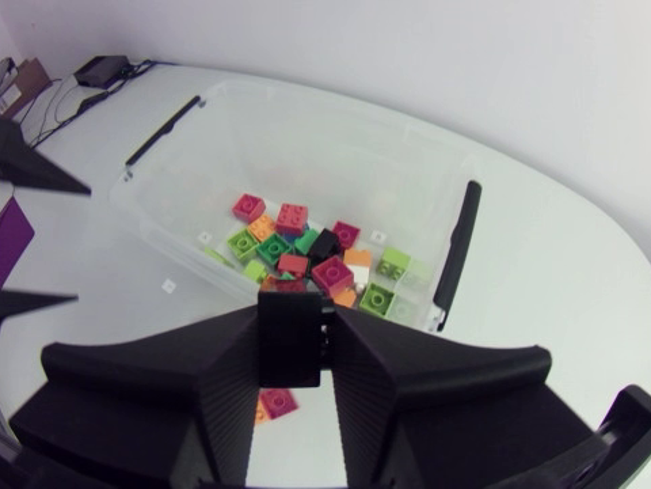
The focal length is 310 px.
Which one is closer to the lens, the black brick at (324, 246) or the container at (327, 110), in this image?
container
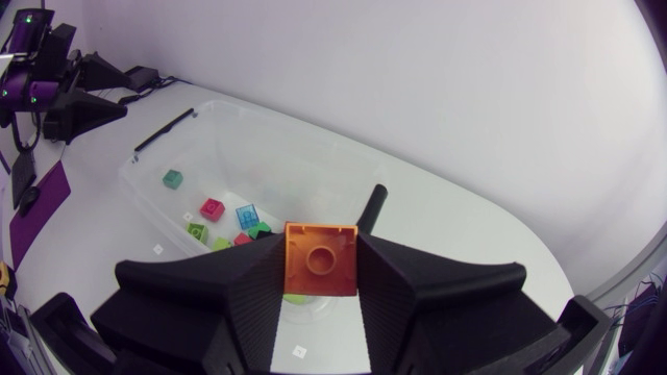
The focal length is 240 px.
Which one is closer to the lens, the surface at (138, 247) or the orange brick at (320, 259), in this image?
orange brick at (320, 259)
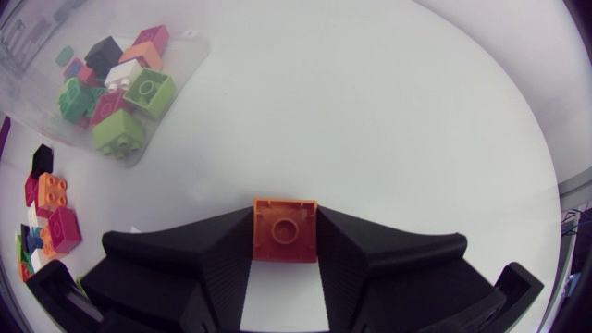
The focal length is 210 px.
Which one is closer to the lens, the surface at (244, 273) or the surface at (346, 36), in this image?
surface at (244, 273)
